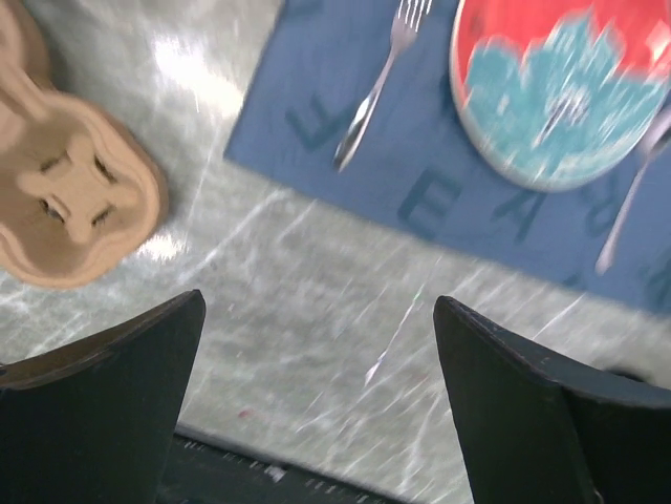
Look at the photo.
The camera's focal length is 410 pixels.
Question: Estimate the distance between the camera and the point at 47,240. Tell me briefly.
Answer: 26.8 centimetres.

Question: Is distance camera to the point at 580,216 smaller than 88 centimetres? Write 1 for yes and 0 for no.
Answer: 1

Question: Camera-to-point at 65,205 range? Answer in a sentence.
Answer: Its depth is about 28.3 centimetres.

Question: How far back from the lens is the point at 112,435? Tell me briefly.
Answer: Approximately 9.0 centimetres.

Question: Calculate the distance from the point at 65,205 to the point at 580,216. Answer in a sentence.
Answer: That's roughly 44.8 centimetres.

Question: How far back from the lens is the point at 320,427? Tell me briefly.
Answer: About 39.7 centimetres from the camera.

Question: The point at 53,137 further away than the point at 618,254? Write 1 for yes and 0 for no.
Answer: 0

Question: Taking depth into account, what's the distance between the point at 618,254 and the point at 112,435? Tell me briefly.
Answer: roughly 48.4 centimetres

